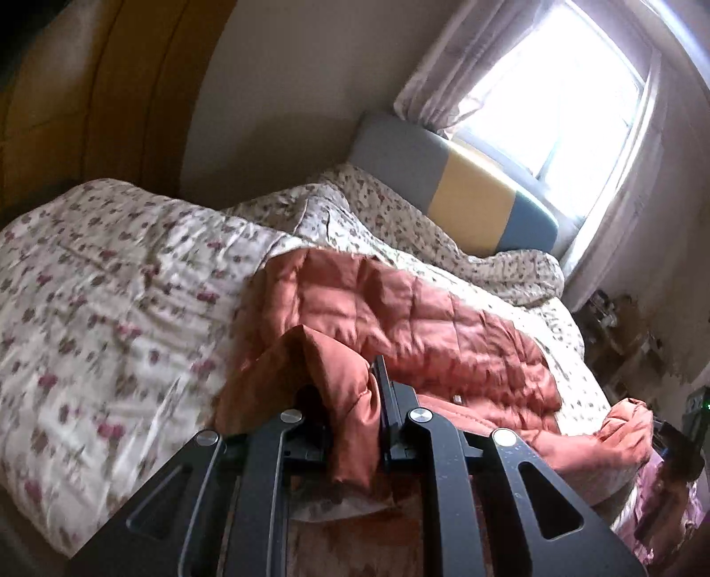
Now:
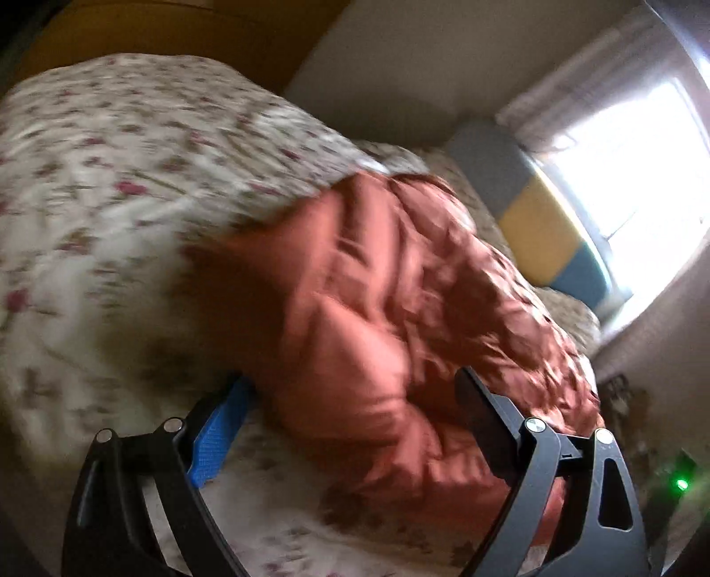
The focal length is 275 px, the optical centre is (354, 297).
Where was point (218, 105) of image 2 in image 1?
[123, 259]
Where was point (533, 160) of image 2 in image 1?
[443, 136]
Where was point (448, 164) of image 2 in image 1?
[361, 176]
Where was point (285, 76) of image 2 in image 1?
[178, 143]
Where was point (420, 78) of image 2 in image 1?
[307, 94]
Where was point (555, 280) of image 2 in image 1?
[503, 240]
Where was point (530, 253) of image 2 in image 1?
[470, 227]
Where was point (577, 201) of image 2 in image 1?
[499, 154]
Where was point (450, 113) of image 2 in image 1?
[348, 118]
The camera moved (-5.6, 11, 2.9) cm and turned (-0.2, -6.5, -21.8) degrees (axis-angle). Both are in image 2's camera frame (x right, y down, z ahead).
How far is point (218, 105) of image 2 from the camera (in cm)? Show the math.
Match in image 1: (123, 259)
Lens distortion: too large to triangulate
Estimated depth ≈ 29.0 cm
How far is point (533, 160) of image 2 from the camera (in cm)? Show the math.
Match in image 1: (443, 136)
Lens distortion: too large to triangulate
Estimated depth ≈ 90.8 cm
